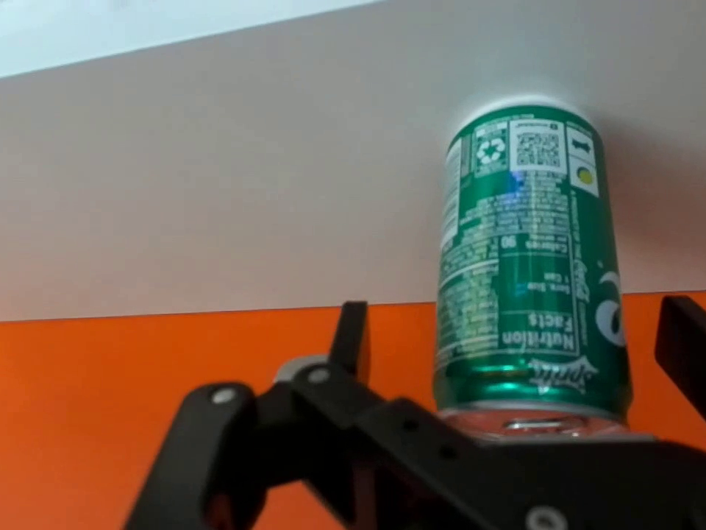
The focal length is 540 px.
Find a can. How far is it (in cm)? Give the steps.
Pixel: (525, 258)
Edges: (439, 269), (618, 269)
Size in the image = 618 - 439 = 179 px
Actual size ≈ 5.5 cm
Distance from the camera = focal length × actual size / size in the image = 540 × 5.5 / 179 = 16.6 cm
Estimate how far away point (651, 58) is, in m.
0.165
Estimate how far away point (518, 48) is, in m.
0.165
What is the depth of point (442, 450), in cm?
8.7
